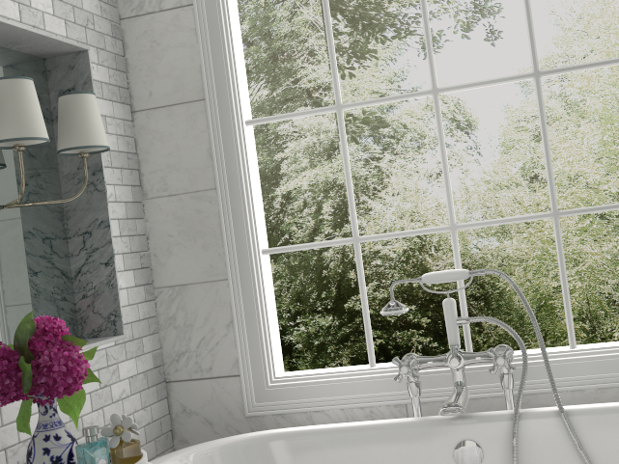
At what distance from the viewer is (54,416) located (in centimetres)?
233

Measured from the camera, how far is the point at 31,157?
3192mm

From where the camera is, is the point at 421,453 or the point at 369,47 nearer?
the point at 421,453

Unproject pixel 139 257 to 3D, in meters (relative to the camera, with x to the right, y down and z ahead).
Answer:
(-0.68, 0.10, 3.47)

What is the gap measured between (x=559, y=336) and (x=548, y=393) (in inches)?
202

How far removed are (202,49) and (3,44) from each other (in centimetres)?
75

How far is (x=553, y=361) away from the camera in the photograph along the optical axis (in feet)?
10.1

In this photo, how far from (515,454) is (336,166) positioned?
5963 millimetres

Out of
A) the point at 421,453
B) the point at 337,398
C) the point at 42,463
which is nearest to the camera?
the point at 42,463

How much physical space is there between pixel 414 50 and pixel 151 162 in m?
5.28

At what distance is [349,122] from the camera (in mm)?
8537

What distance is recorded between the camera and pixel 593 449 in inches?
108

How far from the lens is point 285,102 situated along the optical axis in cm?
873

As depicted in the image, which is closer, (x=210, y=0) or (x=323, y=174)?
(x=210, y=0)

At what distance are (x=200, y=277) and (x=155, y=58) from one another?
909 millimetres

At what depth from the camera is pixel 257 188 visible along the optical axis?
3.48 metres

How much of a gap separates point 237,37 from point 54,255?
111 centimetres

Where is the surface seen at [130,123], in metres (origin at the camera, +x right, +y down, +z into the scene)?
(-0.73, -0.44, 3.54)

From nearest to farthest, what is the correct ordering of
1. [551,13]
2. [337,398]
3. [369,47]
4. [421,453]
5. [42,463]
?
[42,463]
[421,453]
[337,398]
[551,13]
[369,47]

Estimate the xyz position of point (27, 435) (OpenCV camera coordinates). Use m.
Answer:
(-0.86, 0.62, 2.68)

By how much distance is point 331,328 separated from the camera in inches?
341

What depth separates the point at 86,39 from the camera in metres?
3.30

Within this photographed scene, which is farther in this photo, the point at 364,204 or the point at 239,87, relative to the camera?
the point at 364,204
